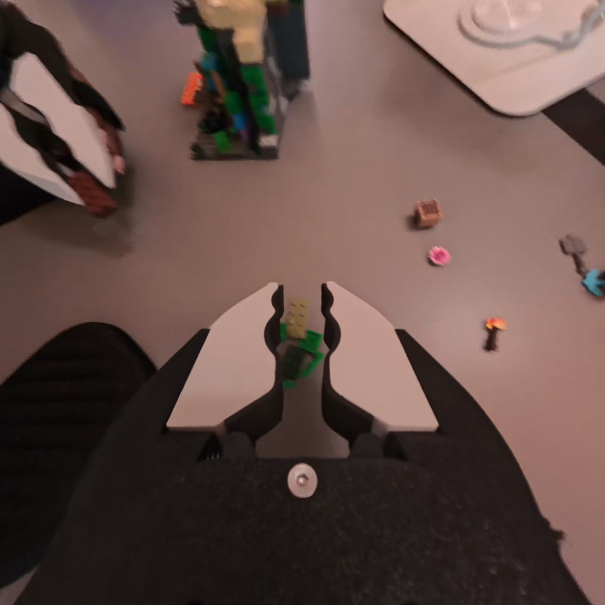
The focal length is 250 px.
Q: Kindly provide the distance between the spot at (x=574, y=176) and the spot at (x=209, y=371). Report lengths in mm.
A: 320 millimeters
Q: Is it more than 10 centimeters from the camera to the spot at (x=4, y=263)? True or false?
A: True
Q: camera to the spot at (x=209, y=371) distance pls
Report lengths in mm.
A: 77 millimeters
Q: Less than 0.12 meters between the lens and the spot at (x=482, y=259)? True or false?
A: False
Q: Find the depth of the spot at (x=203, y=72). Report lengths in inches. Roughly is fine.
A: 11 inches
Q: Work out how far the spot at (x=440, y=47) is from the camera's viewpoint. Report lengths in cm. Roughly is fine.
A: 27 centimeters
